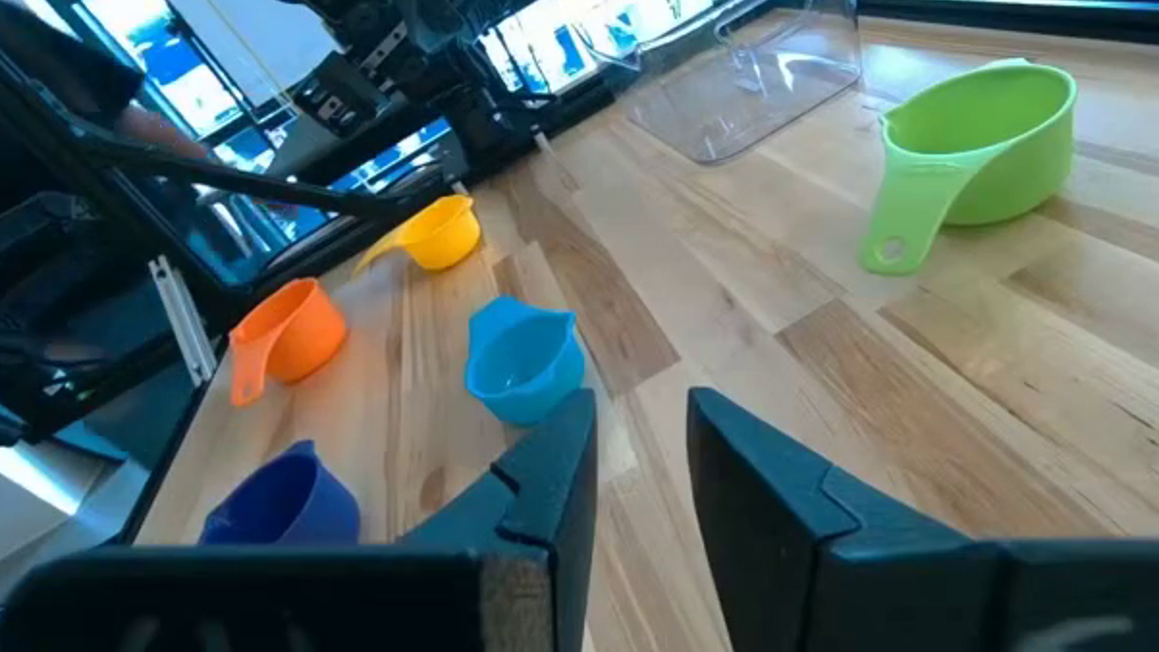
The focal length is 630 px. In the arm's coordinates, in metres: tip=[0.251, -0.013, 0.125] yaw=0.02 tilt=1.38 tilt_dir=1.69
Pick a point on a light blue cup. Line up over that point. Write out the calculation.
Light blue cup: at (527, 359)
Going straight down, the gripper lands: below the image
Error right in the image ~ -0.108 m
Error up in the image ~ 0.206 m
Image right, in the arm's axes = (cos(yaw), sin(yaw)) = (cos(0.02), sin(0.02)) = (1.000, 0.020)
Image up, in the arm's axes = (-sin(yaw), cos(yaw)) = (-0.020, 1.000)
Move = error right * image right + error up * image up = -0.108 * (1.000, 0.020) + 0.206 * (-0.020, 1.000) = (-0.112, 0.204) m
New position = tip + move = (0.251, -0.013) + (-0.112, 0.204) = (0.139, 0.191) m
Length of the move = sqrt((-0.112)**2 + 0.204**2) = 0.233 m
Lined up to begin with (within 0.02 m)? 0.233 >= 0.02, so no
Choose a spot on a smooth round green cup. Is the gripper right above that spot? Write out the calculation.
Smooth round green cup: at (1021, 95)
Going straight down, the gripper lands: below the image
Error right in the image ~ 0.177 m
Error up in the image ~ 0.229 m
Image right, in the arm's axes = (cos(yaw), sin(yaw)) = (cos(0.02), sin(0.02)) = (1.000, 0.020)
Image up, in the arm's axes = (-sin(yaw), cos(yaw)) = (-0.020, 1.000)
Move = error right * image right + error up * image up = 0.177 * (1.000, 0.020) + 0.229 * (-0.020, 1.000) = (0.172, 0.233) m
New position = tip + move = (0.251, -0.013) + (0.172, 0.233) = (0.423, 0.220) m
Length of the move = sqrt(0.172**2 + 0.233**2) = 0.290 m
Lined up (within 0.02 m)? 0.290 >= 0.02, so no
